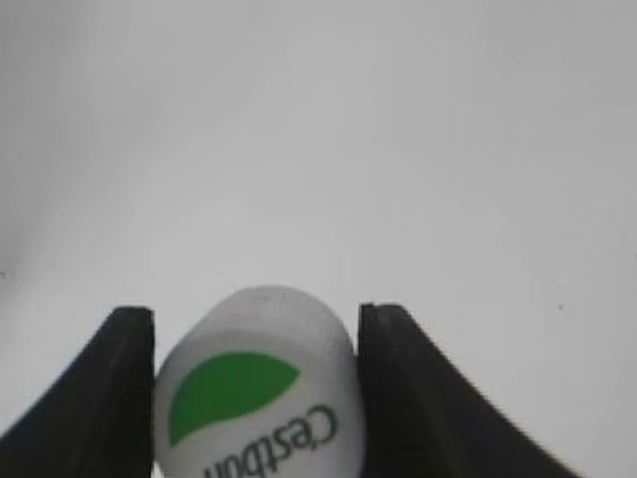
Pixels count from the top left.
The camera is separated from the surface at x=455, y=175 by 260 millimetres.
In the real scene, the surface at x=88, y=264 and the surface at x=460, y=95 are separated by 137 millimetres, point to point.
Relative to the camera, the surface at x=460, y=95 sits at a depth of 255 millimetres.
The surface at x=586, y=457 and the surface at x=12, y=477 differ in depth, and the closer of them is the surface at x=12, y=477.
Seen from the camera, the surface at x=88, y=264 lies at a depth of 279 millimetres.
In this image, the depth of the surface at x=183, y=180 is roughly 269 millimetres.
